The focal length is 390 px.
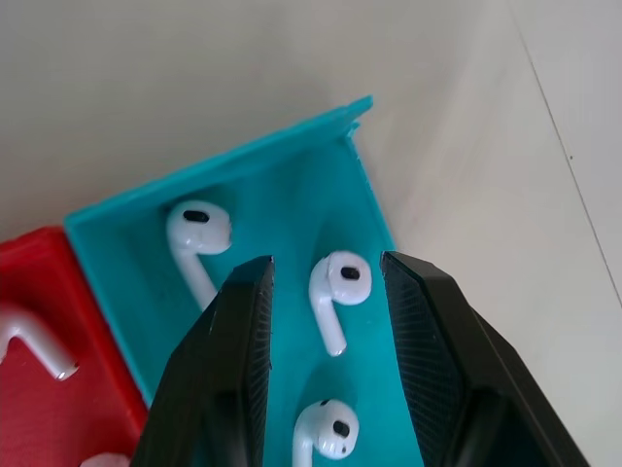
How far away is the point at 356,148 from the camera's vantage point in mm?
146

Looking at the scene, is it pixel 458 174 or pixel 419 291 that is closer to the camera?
pixel 419 291

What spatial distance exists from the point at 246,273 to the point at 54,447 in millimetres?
103

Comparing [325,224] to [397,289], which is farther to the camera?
[325,224]

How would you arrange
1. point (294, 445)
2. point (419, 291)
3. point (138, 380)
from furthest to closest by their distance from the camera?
point (294, 445) → point (138, 380) → point (419, 291)

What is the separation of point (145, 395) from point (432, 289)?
80 mm

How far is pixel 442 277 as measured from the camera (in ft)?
0.248

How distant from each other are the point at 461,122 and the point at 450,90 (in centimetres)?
1.4

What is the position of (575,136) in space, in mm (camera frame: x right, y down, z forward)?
(122, -44, 171)

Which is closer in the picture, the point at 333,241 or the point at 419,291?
the point at 419,291

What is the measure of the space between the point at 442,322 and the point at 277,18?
0.125 meters

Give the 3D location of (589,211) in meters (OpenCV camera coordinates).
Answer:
(0.131, -0.011, 0.175)

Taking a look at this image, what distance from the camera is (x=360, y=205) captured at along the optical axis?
14.6 cm

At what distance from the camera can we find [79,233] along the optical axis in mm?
98

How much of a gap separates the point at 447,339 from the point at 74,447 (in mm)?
129

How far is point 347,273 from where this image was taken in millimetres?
135

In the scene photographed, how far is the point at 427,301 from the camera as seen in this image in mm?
70

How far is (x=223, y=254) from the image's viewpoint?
138mm

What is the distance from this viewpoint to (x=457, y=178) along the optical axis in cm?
15.7

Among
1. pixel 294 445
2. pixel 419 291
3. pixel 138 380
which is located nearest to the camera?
pixel 419 291

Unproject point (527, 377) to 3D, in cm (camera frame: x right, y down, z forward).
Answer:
(3.6, 2.3, 6.1)

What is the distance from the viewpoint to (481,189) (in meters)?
0.161
